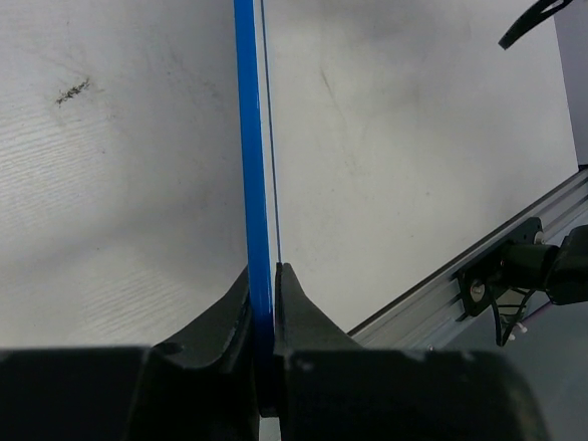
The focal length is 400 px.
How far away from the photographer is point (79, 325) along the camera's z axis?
10.98 inches

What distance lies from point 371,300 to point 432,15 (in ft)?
1.122

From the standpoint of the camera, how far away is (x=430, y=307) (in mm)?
480

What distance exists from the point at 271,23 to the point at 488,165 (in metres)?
0.349

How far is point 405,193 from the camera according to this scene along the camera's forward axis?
0.450 meters

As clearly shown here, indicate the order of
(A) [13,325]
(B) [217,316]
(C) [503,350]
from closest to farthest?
(B) [217,316] → (A) [13,325] → (C) [503,350]

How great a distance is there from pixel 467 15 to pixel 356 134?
249 mm

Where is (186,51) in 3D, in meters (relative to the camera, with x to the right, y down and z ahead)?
(-0.087, -0.136, 0.316)

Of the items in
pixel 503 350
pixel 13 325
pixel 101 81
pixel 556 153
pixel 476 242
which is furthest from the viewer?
pixel 556 153

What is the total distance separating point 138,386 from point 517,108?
654 millimetres

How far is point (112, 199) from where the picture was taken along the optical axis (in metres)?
0.289

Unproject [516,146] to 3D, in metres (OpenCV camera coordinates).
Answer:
(0.319, -0.107, 0.569)

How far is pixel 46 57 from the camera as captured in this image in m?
0.265

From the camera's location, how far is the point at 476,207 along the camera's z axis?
1.710 feet

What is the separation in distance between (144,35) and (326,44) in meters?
0.174

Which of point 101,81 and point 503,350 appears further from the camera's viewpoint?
point 503,350

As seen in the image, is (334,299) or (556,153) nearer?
(334,299)

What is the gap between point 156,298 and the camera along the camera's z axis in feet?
1.007

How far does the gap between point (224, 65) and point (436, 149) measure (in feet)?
0.907

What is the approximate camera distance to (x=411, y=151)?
0.455 meters

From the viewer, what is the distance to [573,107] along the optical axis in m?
0.689

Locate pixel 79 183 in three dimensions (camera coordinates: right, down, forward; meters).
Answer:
(-0.153, -0.026, 0.277)

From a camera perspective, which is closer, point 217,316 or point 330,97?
point 217,316
